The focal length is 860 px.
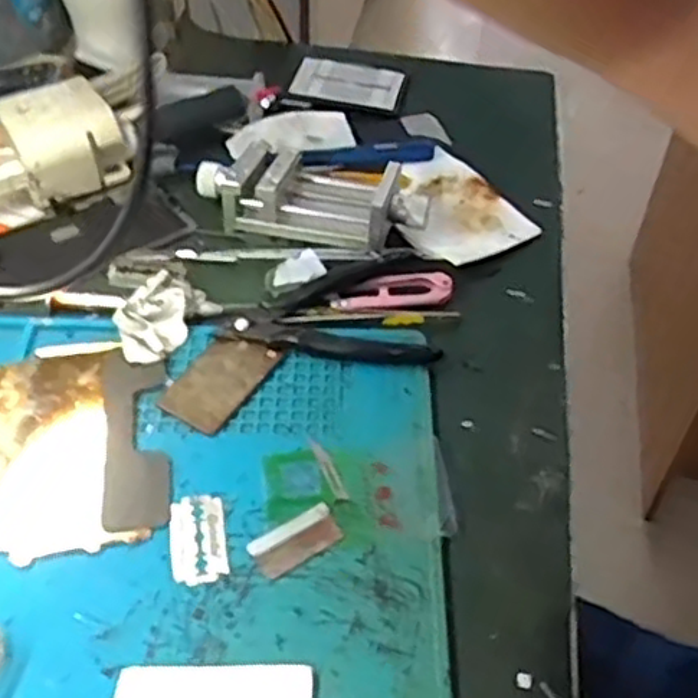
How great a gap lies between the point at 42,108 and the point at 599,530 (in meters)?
1.045

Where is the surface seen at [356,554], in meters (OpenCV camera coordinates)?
(0.003, 0.090, 0.384)

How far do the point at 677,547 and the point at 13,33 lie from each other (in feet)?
3.704

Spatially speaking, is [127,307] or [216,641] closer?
[216,641]

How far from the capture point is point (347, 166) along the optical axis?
54.9cm

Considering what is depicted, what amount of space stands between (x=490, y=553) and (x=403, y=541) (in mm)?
39

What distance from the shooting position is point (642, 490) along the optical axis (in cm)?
126.8

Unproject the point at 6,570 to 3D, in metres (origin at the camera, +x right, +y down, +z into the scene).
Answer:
(-0.143, 0.092, 0.375)

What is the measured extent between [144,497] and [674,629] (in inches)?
44.68

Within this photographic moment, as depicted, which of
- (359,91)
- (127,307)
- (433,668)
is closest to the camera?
(433,668)

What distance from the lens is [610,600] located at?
1.318 metres

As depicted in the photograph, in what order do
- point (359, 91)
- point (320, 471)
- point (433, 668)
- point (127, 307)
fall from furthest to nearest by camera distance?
point (359, 91), point (127, 307), point (320, 471), point (433, 668)

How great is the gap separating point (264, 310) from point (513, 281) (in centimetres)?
14.7

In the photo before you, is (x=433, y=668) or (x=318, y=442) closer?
(x=433, y=668)

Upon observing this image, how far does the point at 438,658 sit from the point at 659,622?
1083mm

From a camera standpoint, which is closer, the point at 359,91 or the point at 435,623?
the point at 435,623

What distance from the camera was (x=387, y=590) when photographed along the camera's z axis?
37.3 cm

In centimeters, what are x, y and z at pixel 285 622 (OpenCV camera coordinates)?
(-2.6, 11.2, 36.3)

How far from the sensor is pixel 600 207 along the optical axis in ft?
3.267

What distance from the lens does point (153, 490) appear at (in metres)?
0.403

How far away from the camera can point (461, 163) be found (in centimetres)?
56.2

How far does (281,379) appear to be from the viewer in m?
0.447

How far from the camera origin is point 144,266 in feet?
1.625
